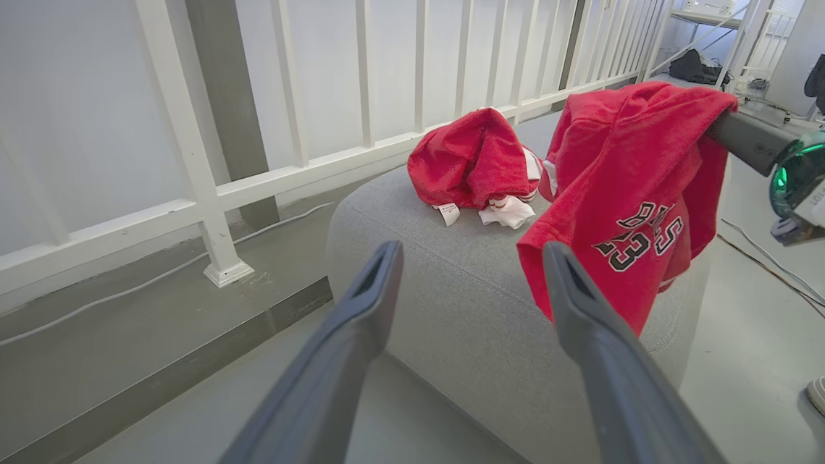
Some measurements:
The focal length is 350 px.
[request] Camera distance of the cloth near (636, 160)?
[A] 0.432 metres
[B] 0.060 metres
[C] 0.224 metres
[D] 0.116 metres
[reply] C
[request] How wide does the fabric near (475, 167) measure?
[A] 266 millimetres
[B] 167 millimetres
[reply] B
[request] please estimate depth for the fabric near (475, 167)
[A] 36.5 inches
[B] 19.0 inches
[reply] B
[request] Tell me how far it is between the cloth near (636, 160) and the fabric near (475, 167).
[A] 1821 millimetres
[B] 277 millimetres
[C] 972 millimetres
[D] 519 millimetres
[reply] B
